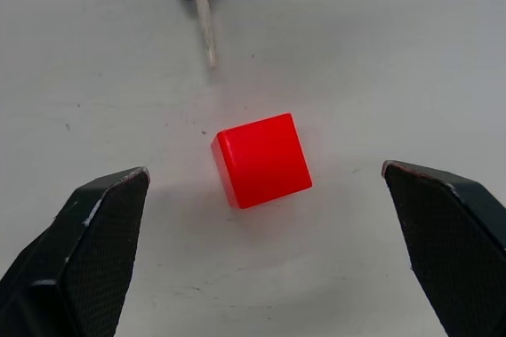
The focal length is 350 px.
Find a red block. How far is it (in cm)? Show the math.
Location: (258, 155)
Opposite edges: (249, 123), (272, 199)
Size in pixels = sqrt((272 - 249)^2 + (199 - 123)^2) = 79 px
Actual size: about 2.8 cm
Distance from the camera = focal length * actual size / size in pixels = 350 * 2.8 / 79 = 12.4 cm
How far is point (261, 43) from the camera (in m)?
0.152
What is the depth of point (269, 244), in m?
0.140
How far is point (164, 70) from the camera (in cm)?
14.4
